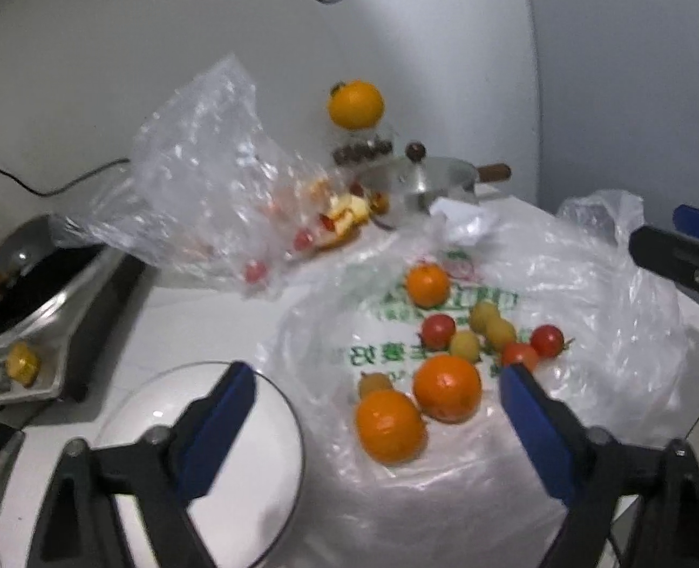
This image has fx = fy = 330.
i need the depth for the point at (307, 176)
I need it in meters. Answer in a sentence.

Its depth is about 0.486 m.

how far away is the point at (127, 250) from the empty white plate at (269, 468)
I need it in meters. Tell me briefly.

Estimated: 0.352 m.

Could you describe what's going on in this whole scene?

Two dark gripper arms with blue inner pads reach over a white counter where oranges and smaller round fruits rest on a plastic bag. A white plate with a dark rim sits to the left, near what looks like a stove. Toward the back there are a crumpled clear plastic bag, a metal pot with a lid, and another orange fruit set up high.

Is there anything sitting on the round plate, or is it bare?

The plate is bare, with no food on it.

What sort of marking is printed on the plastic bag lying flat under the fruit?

green and red printed characters

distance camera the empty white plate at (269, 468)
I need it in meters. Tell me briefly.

Approximately 0.184 m.

